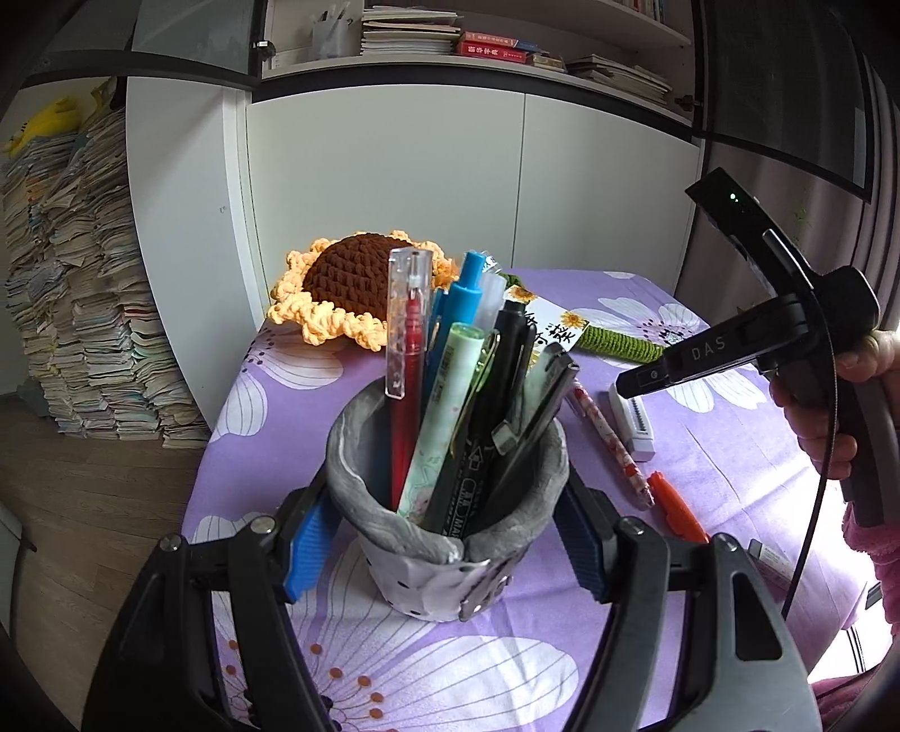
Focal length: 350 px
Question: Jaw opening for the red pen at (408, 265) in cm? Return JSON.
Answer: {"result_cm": 1.1}

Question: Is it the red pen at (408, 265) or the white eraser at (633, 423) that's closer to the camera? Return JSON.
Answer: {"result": "red pen"}

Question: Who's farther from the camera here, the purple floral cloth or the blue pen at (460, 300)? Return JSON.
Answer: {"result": "purple floral cloth"}

